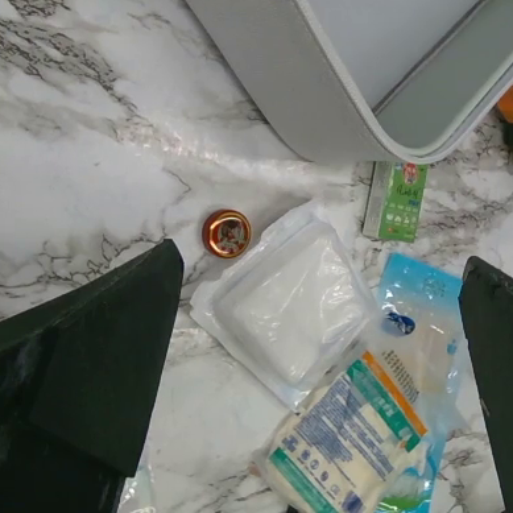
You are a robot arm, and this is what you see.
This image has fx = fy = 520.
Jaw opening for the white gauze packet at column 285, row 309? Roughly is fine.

87 millimeters

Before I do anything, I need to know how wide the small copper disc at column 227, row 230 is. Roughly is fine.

26 millimeters

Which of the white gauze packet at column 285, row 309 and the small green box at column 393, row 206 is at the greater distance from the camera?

the small green box

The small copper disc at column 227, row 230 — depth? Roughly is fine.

273 millimeters

